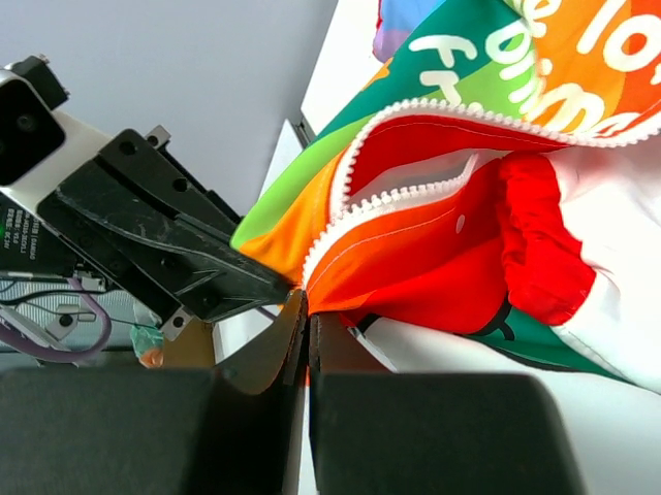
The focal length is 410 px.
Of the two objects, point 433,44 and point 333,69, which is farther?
point 333,69

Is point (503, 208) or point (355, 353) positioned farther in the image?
point (503, 208)

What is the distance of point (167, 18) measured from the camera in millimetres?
561

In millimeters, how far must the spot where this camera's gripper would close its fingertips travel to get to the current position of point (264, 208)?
41

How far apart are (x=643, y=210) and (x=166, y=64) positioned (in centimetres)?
63.1

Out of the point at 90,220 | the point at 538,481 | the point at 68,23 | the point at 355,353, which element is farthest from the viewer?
the point at 68,23

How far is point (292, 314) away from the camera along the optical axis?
0.378 ft

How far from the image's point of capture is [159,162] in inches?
7.78

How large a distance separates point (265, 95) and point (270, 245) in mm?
578

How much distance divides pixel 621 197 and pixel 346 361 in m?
0.156

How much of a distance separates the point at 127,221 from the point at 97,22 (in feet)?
1.695

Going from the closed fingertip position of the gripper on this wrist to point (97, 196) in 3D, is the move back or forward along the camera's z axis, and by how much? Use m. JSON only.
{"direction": "forward", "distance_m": 0.039}

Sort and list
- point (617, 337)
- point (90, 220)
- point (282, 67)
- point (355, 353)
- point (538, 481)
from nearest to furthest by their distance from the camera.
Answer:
point (538, 481) → point (355, 353) → point (617, 337) → point (90, 220) → point (282, 67)

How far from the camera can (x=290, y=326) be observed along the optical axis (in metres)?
0.105

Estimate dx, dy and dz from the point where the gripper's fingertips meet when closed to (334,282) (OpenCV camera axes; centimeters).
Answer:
(0.7, -0.7, -1.0)

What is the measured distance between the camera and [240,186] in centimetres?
77.0

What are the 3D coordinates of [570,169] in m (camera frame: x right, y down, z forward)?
(0.107, -0.038, 0.180)

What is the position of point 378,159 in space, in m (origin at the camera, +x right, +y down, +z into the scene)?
(0.017, -0.034, 0.146)

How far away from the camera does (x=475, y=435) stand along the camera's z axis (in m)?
0.031

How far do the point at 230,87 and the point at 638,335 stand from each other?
0.636m

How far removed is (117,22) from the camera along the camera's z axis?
1.799ft

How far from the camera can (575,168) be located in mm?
179

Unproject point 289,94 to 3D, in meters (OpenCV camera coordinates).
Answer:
(-0.069, -0.268, 0.676)

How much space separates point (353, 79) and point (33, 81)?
1.227 feet

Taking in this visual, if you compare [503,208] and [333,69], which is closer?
[503,208]

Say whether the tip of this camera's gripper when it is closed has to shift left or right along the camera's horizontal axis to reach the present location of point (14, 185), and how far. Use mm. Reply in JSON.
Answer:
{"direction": "left", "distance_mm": 148}

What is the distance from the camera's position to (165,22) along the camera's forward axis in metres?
0.564
